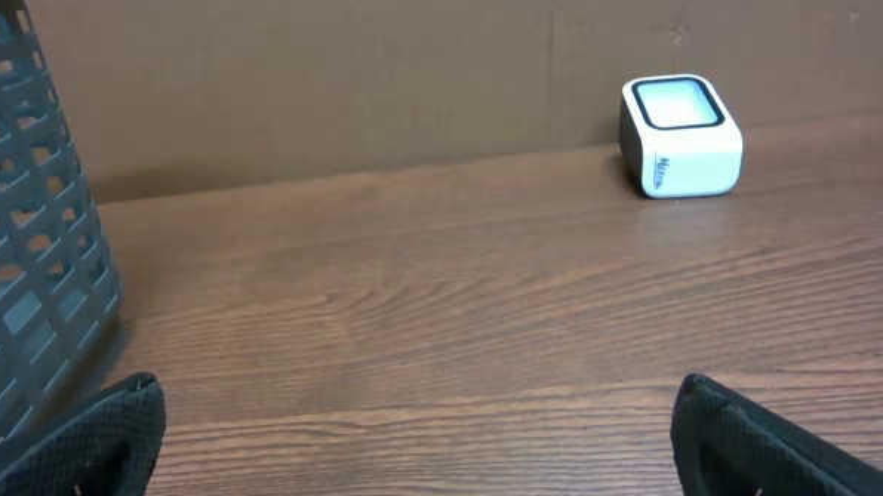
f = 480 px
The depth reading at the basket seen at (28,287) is 0.286 metres.
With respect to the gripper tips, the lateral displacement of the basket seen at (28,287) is 0.230 metres to the left.
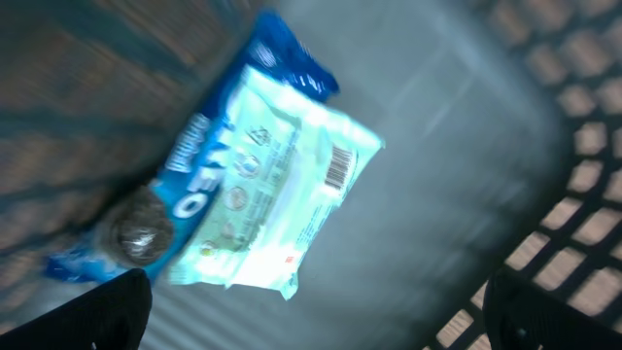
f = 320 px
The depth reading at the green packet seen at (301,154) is 0.191 metres.
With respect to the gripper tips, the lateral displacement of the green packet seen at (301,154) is 0.006 metres to the left.
